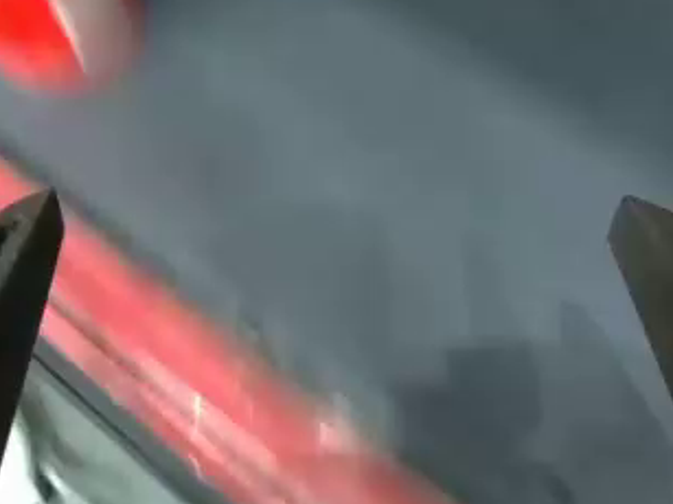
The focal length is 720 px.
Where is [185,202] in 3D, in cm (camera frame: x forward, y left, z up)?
(26.7, 5.8, 1.9)

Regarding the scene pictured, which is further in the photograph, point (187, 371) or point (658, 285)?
point (187, 371)

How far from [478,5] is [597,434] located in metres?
0.190

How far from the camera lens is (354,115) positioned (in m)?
0.290

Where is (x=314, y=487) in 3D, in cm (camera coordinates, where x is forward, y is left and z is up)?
(23.8, 0.8, -7.8)

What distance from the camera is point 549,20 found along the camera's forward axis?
319mm

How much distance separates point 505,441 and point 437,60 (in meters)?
0.160

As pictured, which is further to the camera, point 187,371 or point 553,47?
point 553,47

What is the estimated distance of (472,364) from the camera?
0.245 m

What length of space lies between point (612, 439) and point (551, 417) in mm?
20

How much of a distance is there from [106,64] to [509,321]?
0.628 ft

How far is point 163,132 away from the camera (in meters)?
0.280

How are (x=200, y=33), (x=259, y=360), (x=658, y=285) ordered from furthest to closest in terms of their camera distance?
(x=200, y=33) > (x=259, y=360) > (x=658, y=285)

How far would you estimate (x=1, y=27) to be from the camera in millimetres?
263

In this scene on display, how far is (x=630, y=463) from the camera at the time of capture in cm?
23.4

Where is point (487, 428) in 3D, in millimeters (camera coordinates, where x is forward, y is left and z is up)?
(236, -48, -57)

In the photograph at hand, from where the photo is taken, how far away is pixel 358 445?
232 mm

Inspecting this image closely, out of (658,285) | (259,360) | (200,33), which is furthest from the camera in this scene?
(200,33)

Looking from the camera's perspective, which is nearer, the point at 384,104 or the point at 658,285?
the point at 658,285

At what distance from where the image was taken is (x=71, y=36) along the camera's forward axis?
272 millimetres

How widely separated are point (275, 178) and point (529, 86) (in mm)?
115

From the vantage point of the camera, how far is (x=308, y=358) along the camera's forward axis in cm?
24.3

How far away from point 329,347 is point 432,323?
37mm
